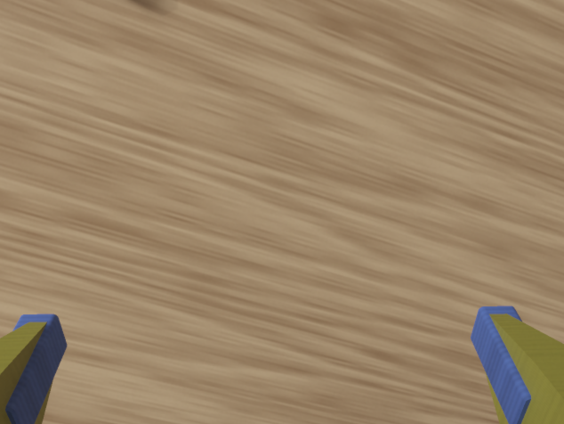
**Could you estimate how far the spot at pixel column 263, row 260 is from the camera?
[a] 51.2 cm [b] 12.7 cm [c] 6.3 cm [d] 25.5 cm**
[d]

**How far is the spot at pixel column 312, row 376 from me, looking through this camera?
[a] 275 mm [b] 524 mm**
[a]

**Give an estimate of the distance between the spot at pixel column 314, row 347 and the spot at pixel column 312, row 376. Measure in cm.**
1.7 cm

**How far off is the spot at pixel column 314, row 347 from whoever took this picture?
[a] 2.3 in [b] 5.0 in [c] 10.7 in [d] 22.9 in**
[c]

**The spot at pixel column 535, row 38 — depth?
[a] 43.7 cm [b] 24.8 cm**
[b]

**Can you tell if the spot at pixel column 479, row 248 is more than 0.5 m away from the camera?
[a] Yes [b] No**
[b]

